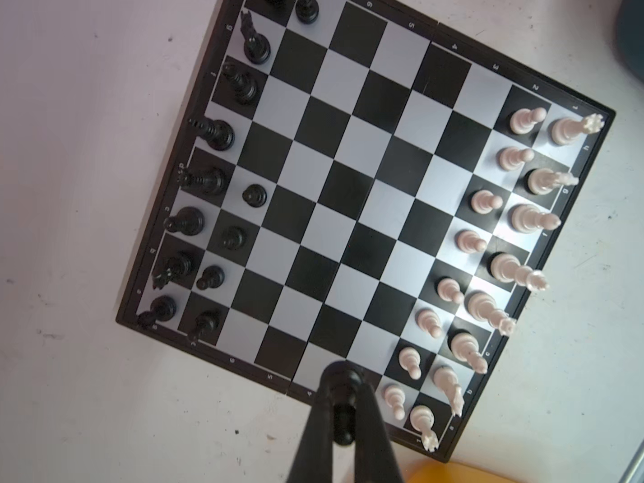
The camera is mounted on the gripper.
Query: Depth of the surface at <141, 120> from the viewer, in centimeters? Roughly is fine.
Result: 24 cm
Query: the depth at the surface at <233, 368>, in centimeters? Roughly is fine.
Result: 24 cm
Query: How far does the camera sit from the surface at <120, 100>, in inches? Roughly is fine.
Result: 9 in
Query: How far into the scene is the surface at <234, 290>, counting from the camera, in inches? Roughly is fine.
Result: 9 in
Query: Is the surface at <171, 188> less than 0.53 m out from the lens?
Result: yes
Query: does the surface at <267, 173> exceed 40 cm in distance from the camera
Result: no
